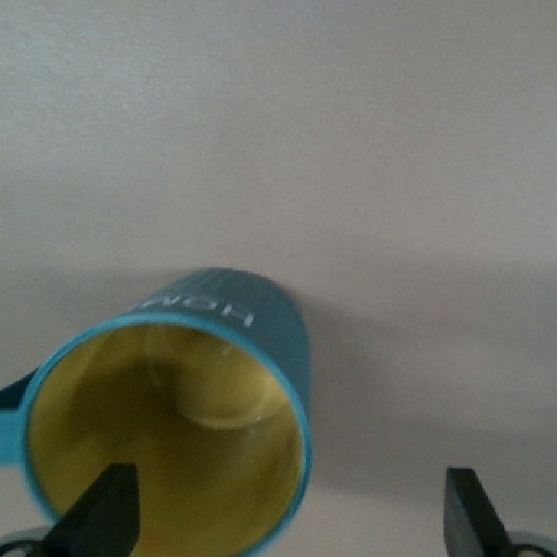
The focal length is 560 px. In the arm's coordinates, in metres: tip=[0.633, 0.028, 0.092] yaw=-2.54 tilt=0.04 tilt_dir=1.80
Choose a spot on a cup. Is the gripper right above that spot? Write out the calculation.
Cup: at (188, 388)
Where the gripper would land: (297, 479)
Gap right in the picture: about -0.056 m
Gap up in the picture: about -0.003 m
Picture right, in the arm's axes = (cos(yaw), sin(yaw)) = (cos(-2.54), sin(-2.54)) = (-0.824, -0.566)
Picture up, in the arm's axes = (-sin(yaw), cos(yaw)) = (0.566, -0.824)
Move = gap right * picture right + gap up * picture up = -0.056 * (-0.824, -0.566) + (-0.003) * (0.566, -0.824) = (0.044, 0.034) m
New position = tip + move = (0.633, 0.028) + (0.044, 0.034) = (0.677, 0.062) m
Length of the move = sqrt(0.044^2 + 0.034^2) = 0.056 m
Lined up (within 0.02 m)? 0.056 >= 0.02, so no
